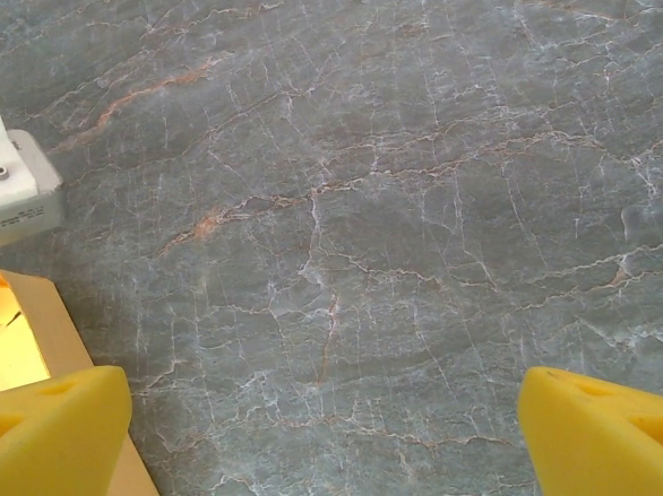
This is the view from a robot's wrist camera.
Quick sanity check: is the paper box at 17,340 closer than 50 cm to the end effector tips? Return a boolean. True
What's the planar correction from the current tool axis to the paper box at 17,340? Left 16.7 cm, down 9.1 cm
